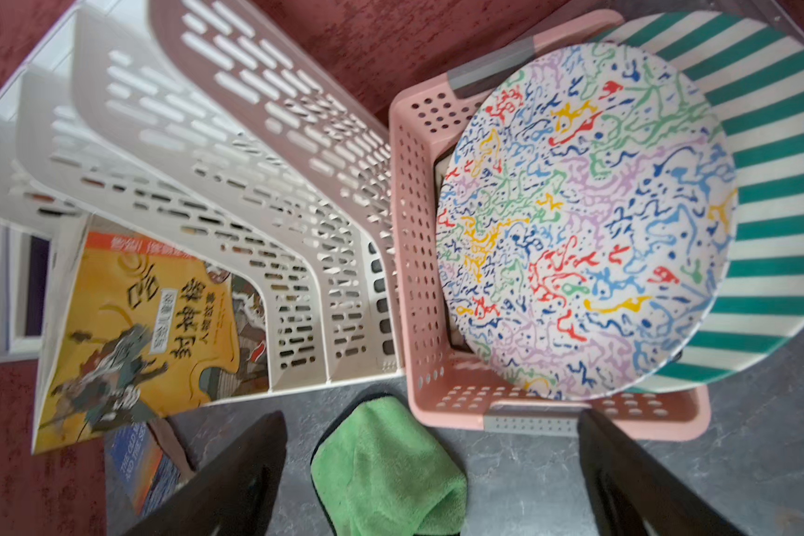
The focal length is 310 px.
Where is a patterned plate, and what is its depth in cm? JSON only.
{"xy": [588, 203], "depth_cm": 23.3}
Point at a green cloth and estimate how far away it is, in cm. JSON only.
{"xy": [390, 484], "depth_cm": 31.8}
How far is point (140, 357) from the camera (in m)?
0.287
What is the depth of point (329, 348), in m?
0.320
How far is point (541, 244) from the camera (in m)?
0.265
